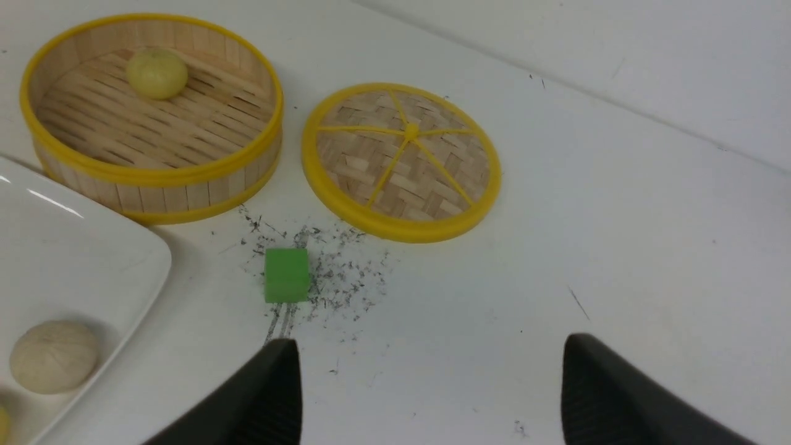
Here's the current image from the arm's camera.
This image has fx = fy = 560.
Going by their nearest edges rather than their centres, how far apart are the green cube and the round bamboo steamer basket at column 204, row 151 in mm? 72 millimeters.
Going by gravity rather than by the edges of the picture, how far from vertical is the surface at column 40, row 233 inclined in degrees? 88 degrees.
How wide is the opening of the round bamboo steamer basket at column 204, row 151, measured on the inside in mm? 212 millimeters.
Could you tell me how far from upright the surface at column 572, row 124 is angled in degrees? 90 degrees.
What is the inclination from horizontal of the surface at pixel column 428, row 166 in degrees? 9 degrees.
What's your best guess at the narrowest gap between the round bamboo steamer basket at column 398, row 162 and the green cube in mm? 70 millimeters.
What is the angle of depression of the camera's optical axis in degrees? 50 degrees.
